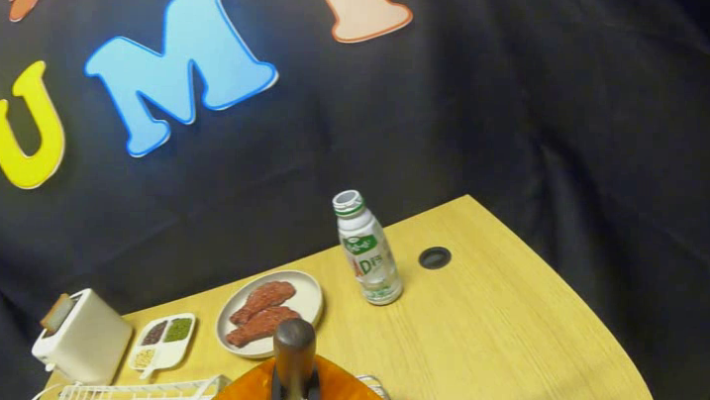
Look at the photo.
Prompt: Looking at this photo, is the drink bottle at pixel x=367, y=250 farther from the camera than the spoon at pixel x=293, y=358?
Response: yes

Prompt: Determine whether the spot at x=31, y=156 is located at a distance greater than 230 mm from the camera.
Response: yes

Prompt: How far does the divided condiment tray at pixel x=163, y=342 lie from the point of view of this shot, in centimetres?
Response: About 50.1 cm.

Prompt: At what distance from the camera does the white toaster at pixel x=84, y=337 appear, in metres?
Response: Maybe 0.414 m.

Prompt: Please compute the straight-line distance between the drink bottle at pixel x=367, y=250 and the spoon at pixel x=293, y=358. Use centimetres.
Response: roughly 32.2 cm

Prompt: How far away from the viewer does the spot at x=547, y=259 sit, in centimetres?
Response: Looks like 73.0 cm.

